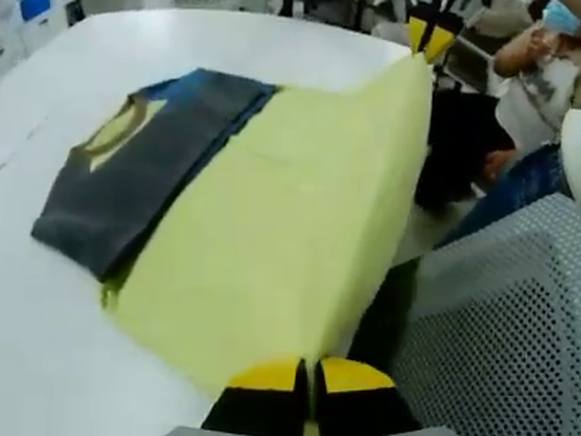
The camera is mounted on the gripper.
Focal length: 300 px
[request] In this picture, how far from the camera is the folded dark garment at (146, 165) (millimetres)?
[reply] 309 millimeters
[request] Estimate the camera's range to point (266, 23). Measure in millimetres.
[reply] 579 millimeters
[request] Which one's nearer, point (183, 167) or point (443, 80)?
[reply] point (183, 167)
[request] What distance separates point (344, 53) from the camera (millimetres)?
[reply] 492 millimeters
